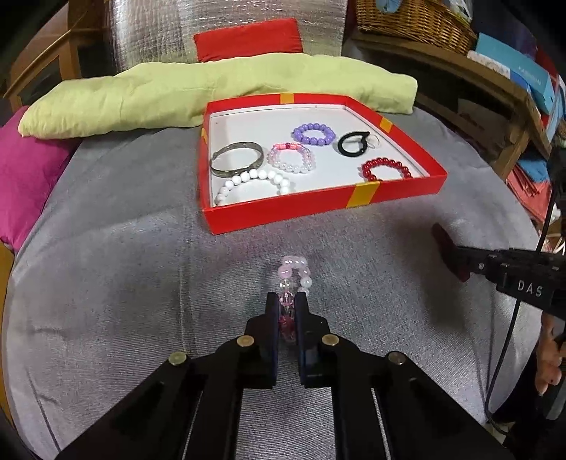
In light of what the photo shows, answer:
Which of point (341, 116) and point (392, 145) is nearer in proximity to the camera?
point (392, 145)

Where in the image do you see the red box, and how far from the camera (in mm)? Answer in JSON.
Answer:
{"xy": [360, 197], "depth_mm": 184}

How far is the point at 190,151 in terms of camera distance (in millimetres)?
255

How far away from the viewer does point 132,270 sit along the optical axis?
0.148 meters

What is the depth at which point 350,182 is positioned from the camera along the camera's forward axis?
8.24 inches

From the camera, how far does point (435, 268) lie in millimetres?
153

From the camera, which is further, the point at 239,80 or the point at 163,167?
the point at 239,80

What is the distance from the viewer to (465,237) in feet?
0.577

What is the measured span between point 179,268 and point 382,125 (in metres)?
0.339

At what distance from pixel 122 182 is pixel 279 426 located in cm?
30.4

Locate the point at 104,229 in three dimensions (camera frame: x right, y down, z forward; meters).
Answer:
(-0.188, -0.014, 0.172)

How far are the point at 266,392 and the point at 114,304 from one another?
131mm

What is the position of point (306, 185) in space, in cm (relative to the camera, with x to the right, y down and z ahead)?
(2.3, -5.6, 20.5)

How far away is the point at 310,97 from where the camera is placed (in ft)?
1.084

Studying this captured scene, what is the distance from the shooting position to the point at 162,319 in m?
0.126

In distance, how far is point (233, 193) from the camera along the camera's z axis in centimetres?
19.8

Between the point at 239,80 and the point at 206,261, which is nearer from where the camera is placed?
the point at 206,261

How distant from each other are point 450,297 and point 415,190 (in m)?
0.120
